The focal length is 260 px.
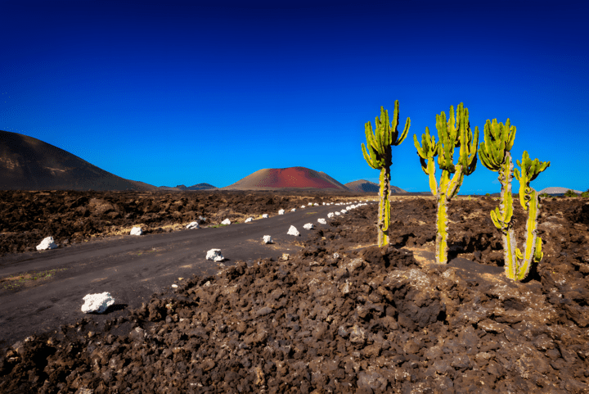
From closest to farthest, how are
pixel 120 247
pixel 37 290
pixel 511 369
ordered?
pixel 511 369 → pixel 37 290 → pixel 120 247

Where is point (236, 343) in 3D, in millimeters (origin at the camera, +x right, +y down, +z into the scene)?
(-1077, 2697, 4844)

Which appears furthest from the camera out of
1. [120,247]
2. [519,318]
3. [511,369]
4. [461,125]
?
[120,247]

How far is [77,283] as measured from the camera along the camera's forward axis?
6723mm

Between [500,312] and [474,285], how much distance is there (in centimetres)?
95

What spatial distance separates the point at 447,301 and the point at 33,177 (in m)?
102

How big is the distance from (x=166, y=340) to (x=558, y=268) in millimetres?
9332

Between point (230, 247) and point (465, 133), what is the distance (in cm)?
897

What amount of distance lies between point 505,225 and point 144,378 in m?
8.42

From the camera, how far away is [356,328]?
16.7ft

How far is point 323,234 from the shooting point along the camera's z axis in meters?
13.8

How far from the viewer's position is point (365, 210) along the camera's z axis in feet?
80.5

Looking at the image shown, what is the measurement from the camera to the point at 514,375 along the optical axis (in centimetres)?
417

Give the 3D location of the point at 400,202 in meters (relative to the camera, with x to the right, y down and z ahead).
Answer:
(12.86, 0.70, 31.94)

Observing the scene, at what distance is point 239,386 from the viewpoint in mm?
4055

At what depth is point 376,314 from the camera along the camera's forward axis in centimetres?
545

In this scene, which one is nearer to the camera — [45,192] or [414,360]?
[414,360]

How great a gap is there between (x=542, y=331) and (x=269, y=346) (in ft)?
16.4

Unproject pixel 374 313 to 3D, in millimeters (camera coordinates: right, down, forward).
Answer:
(1660, 2417, 5473)

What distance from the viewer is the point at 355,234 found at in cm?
1262

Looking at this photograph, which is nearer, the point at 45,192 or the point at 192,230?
the point at 192,230

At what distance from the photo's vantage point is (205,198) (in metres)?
34.8

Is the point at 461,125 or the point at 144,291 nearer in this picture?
the point at 144,291
